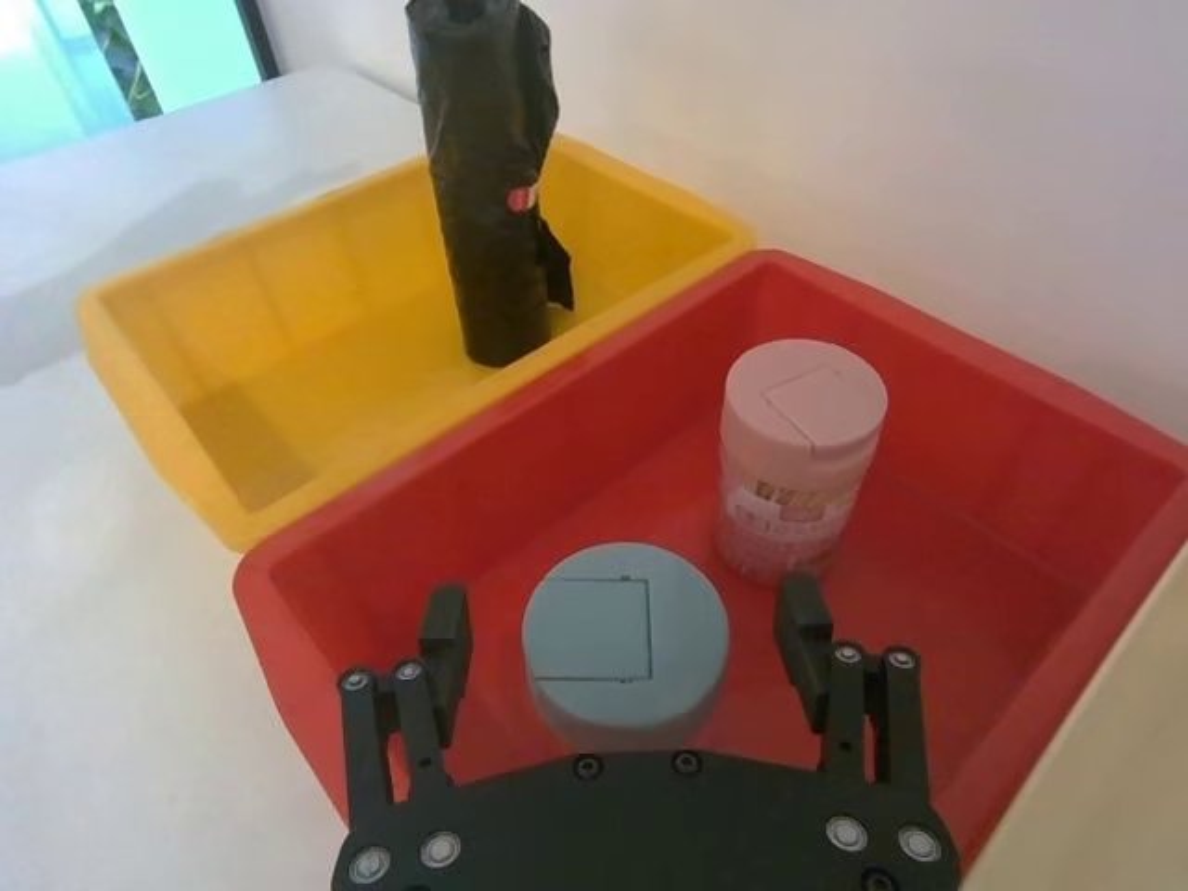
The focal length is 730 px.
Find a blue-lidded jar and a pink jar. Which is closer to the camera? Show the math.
Blue-lidded jar: at (624, 639), depth ~ 16.8 cm
Pink jar: at (797, 455), depth ~ 21.2 cm
Compare the depths: 16.8 < 21.2
Closer: blue-lidded jar
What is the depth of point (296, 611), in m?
0.199
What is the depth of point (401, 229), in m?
0.375
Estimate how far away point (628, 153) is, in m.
0.443
